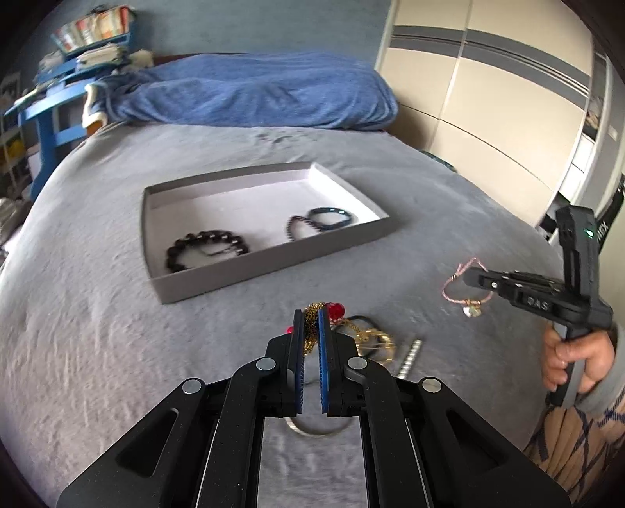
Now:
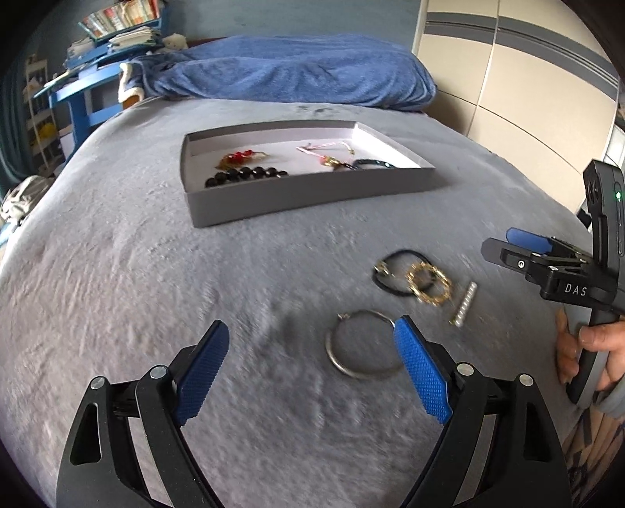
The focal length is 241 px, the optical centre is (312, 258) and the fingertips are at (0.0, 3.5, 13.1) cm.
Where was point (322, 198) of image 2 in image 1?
[275, 266]
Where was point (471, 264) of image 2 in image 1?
[418, 318]
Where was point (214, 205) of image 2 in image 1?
[176, 287]
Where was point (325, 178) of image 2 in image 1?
[277, 250]
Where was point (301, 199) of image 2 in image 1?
[256, 270]
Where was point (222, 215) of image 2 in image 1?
[184, 294]
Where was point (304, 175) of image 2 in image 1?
[258, 250]
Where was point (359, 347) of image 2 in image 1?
[312, 412]
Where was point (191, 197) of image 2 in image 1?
[154, 282]
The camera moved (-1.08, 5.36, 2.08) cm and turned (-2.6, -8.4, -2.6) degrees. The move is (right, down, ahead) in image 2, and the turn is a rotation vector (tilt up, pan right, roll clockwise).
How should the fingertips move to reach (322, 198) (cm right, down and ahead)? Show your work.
Match in image 1: (275, 266)
Lens distortion: small
Without the rotation = (275, 266) rotated by (2.6, 8.4, 2.6) degrees = (311, 254)
Parallax in y = 254 - 198 = 56 px
Pixels from centre = 254 - 258 = -4 px
Depth = (focal length * move down - pixels from centre * move ahead) / parallax = (241 * 5.36 - (-4) * 2.08) / 56 = (1291.76 - (-8.32)) / 56 = 1300.08 / 56 = 23.2 cm
Right of the camera = (x - centre x) * depth / focal length = (322 - 312) * 23.2 / 241 = 1.0 cm
Down from the camera = (y - centre y) * depth / focal length = (198 - 258) * 23.2 / 241 = -5.8 cm
From the fingertips = (right, down, depth) - fingertips = (1.0, -5.8, 23.2) - (0.0, 3.5, 13.1) = (1.0, -9.3, 10.1) cm
Would the fingertips close on that exact spot? no
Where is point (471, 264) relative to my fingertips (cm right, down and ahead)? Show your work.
Match in image 1: (418, 318)
Lens distortion: too large to triangulate
Depth ≈ 19.8 cm
Right of the camera ≈ 15.5 cm
Down from the camera ≈ 0.5 cm
From the fingertips = (right, down, depth) - fingertips = (15.5, 0.5, 19.8) - (0.0, 3.5, 13.1) = (15.5, -3.0, 6.7) cm
Would the fingertips close on that exact spot? no
